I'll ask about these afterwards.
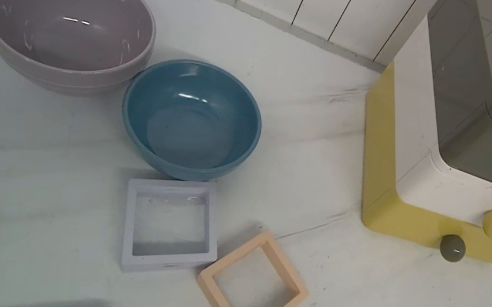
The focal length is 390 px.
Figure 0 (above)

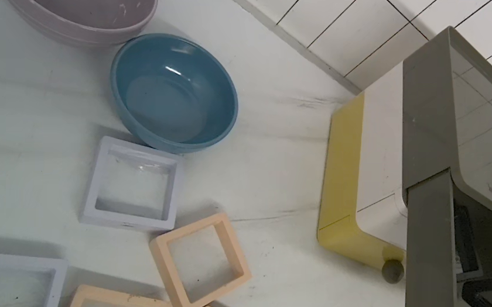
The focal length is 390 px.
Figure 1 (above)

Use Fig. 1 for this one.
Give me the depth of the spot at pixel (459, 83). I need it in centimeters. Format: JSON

{"result_cm": 38.7}

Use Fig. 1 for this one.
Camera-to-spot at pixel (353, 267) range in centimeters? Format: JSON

{"result_cm": 49.9}

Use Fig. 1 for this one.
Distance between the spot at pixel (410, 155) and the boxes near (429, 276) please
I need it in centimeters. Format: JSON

{"result_cm": 12.4}

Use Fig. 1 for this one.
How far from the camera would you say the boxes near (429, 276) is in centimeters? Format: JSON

{"result_cm": 29.3}

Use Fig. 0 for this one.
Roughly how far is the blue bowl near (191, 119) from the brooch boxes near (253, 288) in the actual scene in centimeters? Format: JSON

{"result_cm": 16.8}

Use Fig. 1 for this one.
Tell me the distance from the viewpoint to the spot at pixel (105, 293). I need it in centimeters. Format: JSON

{"result_cm": 35.2}

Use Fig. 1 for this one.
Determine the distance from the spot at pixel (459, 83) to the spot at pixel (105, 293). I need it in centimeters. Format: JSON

{"result_cm": 37.8}

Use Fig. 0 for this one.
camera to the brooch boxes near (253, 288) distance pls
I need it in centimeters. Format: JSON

{"result_cm": 36.8}

